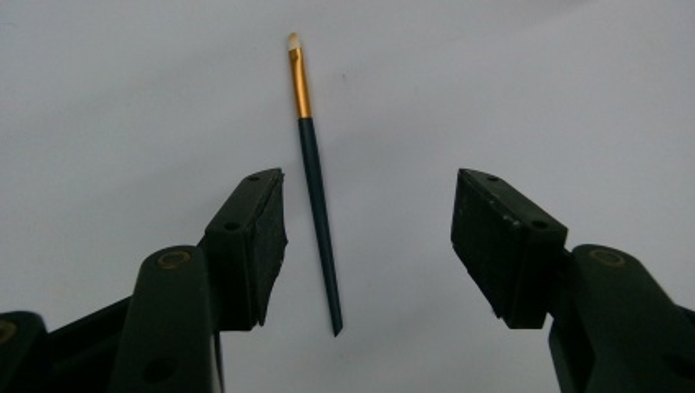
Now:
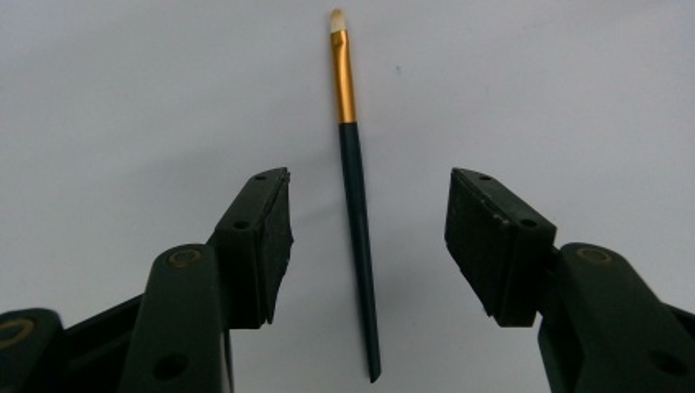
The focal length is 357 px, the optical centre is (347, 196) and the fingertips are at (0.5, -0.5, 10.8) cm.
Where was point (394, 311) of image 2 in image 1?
[355, 280]
